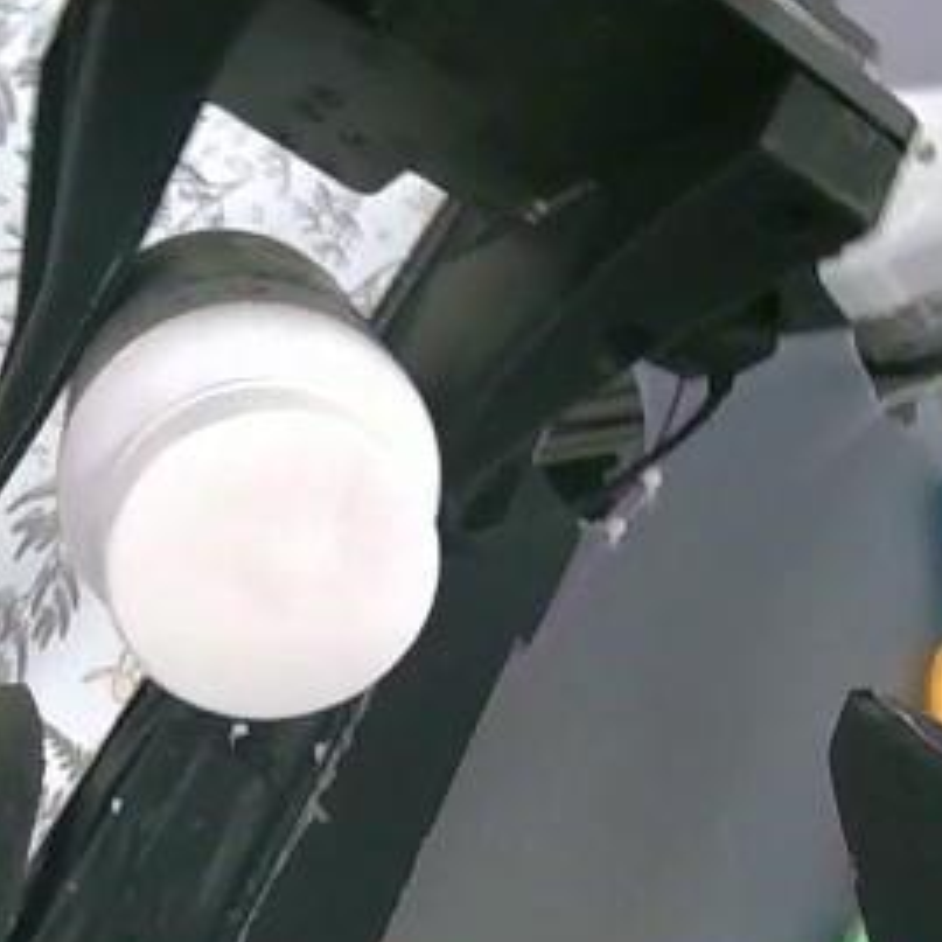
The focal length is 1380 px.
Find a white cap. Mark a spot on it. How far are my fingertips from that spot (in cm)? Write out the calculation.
Where the fingertips would meet: pixel (436, 722), depth ≈ 14.9 cm
White cap: pixel (246, 471), depth ≈ 15.4 cm
Ahead = object depth - fingertip depth = 15.4 - 14.9 = 0.5 cm
Right of the fingertips ≈ -2.1 cm
Down from the fingertips ≈ -2.7 cm
Straight-line distance = sqrt(ahead^2 + right^2 + down^2) = sqrt(0.5^2 + (-2.1)^2 + (-2.7)^2) = 3.5 cm
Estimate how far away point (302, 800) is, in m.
0.46
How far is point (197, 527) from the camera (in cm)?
15.5
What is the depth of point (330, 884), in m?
0.46
